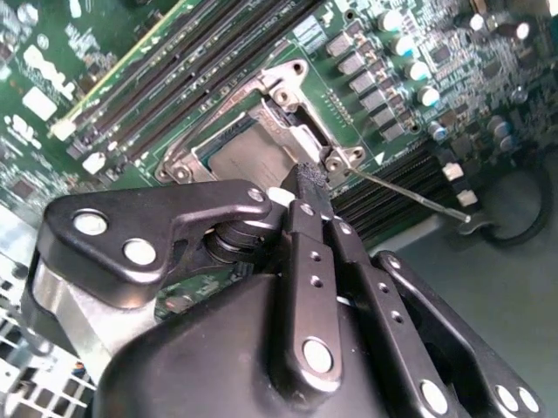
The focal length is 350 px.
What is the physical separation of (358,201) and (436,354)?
0.115 meters

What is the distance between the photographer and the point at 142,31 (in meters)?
0.157

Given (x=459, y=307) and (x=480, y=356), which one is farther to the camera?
(x=459, y=307)

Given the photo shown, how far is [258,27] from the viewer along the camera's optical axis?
0.154 m

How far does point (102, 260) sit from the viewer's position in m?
0.065

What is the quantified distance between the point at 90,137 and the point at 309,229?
0.130 metres

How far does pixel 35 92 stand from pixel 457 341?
21.1 cm

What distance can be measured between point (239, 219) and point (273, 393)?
2.11 inches

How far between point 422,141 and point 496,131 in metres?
0.036

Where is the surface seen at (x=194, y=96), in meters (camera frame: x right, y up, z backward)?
(-0.041, 0.055, -0.170)

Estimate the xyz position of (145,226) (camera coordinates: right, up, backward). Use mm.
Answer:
(-30, -4, -77)

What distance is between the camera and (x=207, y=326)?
0.065 meters

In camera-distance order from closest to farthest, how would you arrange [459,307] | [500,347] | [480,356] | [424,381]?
[424,381]
[480,356]
[500,347]
[459,307]

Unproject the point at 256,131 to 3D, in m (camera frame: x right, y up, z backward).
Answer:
(-0.011, 0.038, -0.175)

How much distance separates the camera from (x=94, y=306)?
67 mm

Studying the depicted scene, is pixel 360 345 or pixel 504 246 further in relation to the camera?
pixel 504 246

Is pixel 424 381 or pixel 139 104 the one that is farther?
pixel 139 104

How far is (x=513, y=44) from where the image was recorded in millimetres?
160

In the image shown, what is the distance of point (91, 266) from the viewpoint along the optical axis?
0.065 meters

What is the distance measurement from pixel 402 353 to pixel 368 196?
0.453 feet

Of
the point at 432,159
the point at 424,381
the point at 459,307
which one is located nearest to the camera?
the point at 424,381

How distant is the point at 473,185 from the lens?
0.660ft

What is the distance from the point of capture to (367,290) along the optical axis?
3.55 inches
